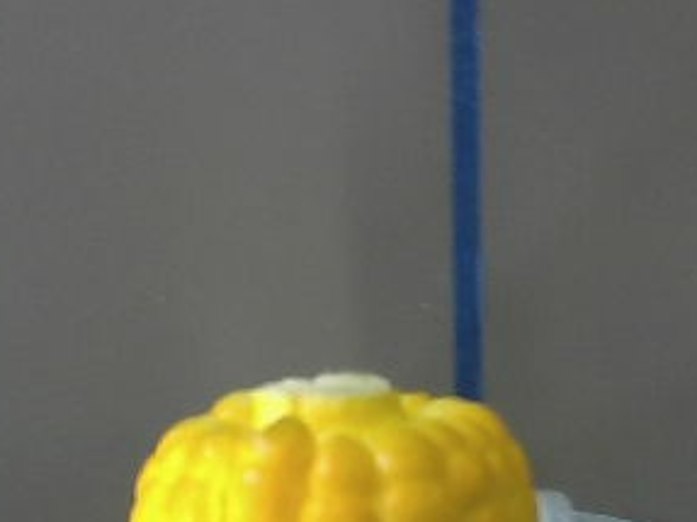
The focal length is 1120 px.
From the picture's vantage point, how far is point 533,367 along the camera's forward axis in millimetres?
386

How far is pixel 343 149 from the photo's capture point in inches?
14.61

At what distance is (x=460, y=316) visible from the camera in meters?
0.380

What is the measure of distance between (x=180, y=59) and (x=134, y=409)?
0.112 metres

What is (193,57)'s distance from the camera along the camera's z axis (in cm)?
36.0

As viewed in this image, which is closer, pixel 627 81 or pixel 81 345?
pixel 81 345

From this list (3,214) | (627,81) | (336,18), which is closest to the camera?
(3,214)

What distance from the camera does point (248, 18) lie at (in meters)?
0.364

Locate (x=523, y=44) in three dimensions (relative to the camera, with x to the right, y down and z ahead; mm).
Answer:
(57, -71, 386)

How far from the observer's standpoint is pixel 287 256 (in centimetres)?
36.6

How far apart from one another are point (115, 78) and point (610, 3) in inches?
6.57

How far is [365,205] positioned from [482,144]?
0.044 meters

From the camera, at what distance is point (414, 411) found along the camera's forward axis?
131 millimetres

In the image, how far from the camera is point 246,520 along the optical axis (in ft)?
0.381

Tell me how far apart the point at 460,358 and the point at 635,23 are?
127 mm

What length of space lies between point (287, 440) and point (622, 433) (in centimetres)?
29.4

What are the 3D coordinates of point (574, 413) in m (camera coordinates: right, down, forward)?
(0.077, 0.053, 0.390)

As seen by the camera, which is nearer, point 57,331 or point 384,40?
point 57,331

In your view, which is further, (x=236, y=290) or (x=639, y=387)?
(x=639, y=387)

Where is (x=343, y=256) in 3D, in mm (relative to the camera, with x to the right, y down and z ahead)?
(-2, -1, 371)

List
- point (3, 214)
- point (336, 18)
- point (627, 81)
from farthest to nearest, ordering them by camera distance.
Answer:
point (627, 81) → point (336, 18) → point (3, 214)

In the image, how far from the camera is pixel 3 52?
1.134 feet

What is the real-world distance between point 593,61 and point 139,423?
0.633 feet
